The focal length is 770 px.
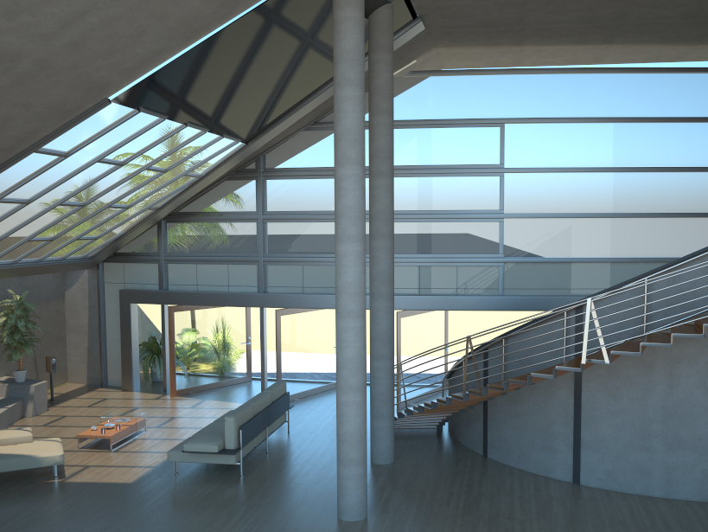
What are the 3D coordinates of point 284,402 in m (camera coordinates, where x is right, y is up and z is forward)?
(-1.20, -2.38, 13.34)

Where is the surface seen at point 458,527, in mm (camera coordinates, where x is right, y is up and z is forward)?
(1273, -3178, 9195)

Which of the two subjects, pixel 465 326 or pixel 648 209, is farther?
pixel 465 326

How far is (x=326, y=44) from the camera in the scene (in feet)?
38.5

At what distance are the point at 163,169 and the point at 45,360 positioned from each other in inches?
255

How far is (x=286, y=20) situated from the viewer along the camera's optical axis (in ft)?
33.2

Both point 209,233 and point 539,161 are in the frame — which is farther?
point 209,233

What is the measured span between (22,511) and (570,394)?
7501mm

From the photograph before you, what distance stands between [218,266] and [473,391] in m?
7.84

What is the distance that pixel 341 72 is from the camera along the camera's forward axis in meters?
9.19

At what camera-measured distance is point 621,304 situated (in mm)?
10178

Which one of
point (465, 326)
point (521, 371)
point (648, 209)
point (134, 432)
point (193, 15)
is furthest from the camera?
point (465, 326)

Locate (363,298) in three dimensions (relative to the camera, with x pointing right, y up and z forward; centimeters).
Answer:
(12, -40, 939)

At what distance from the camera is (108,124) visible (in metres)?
10.5

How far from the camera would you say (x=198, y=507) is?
32.9ft

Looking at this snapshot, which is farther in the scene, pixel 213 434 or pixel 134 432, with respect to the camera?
pixel 134 432

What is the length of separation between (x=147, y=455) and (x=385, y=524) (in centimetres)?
481

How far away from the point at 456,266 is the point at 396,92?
3.67 metres

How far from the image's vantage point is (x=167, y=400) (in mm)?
16290

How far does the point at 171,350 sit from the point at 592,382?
31.0 feet

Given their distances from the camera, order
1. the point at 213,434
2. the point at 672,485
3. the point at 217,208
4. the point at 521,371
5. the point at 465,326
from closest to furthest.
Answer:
the point at 672,485
the point at 521,371
the point at 213,434
the point at 217,208
the point at 465,326

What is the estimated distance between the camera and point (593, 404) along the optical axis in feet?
34.3

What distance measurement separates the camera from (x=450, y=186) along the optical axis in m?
15.3
